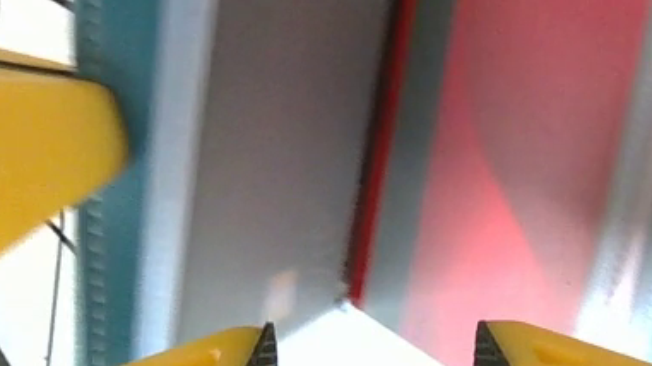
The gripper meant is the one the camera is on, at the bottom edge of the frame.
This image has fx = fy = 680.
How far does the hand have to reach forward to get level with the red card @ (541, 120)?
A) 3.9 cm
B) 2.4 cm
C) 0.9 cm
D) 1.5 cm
A)
